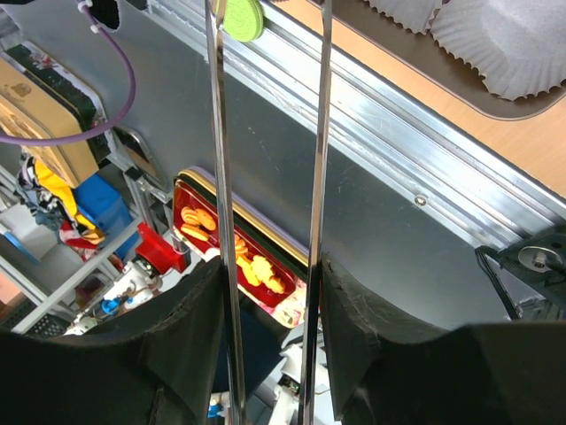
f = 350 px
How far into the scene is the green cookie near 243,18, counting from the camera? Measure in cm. Approx. 28.2 cm.
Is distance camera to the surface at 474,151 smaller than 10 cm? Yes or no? No.
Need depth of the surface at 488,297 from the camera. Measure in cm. Approx. 34.7 cm.
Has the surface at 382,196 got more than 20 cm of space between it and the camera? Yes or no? Yes.
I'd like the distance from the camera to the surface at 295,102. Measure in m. Approx. 0.322 m.
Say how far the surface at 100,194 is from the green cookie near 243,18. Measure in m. Approx. 1.647 m.
